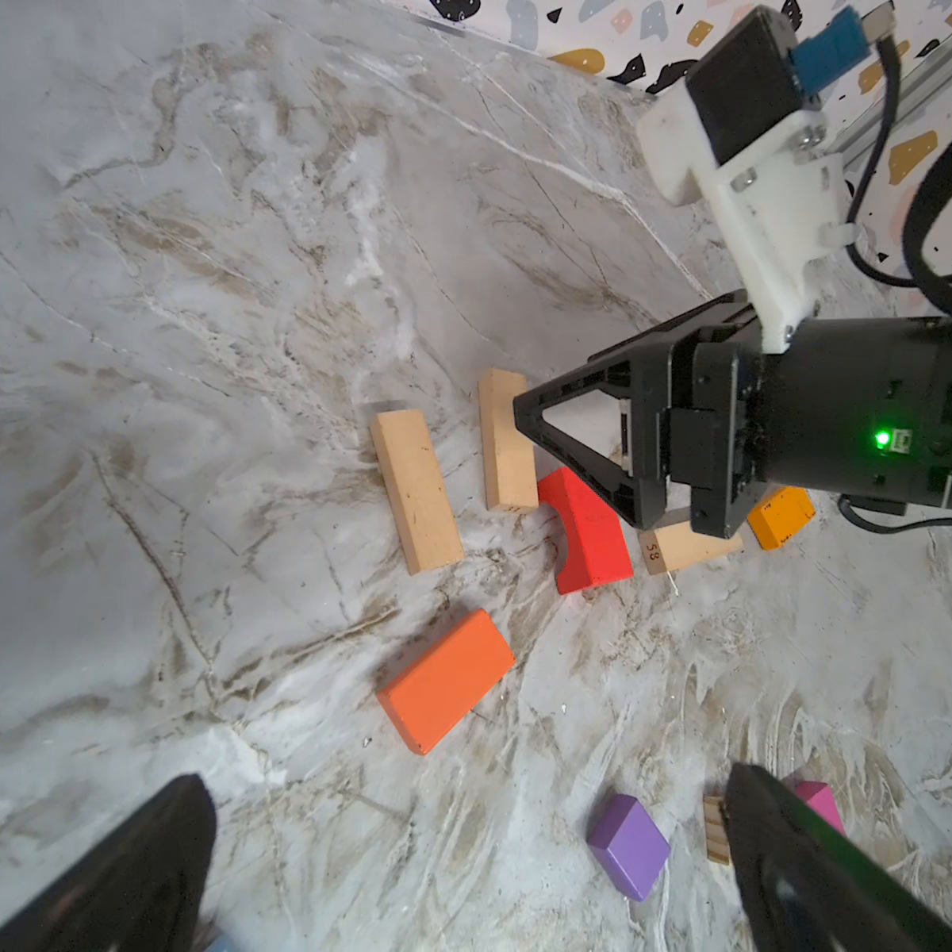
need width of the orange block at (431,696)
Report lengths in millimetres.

31 mm

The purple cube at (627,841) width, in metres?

0.032 m

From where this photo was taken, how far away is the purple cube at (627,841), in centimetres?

25.5 cm

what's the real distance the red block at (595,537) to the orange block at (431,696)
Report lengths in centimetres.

11.2 cm

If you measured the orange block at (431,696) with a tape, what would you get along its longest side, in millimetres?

62 mm

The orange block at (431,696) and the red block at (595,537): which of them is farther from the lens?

the red block

